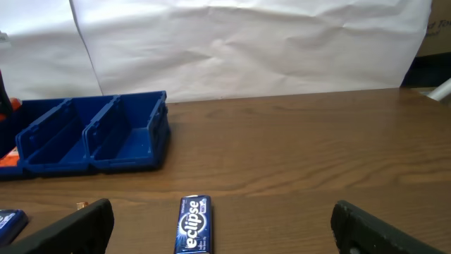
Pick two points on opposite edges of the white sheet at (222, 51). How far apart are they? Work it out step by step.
Physical size ≈ 81.2 cm
Endpoints: (90, 51), (417, 51)
Apparent size = 417 − 90 = 327 px
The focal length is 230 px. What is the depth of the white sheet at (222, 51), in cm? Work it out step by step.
Depth = focal length × physical size / apparent size = 230 × 81.2 / 327 = 57.1 cm
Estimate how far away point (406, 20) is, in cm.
54.7
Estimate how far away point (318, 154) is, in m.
0.401
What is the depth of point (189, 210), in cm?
27.9
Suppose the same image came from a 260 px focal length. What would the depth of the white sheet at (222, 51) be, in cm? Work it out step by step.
Depth = focal length × physical size / apparent size = 260 × 81.2 / 327 = 64.6 cm
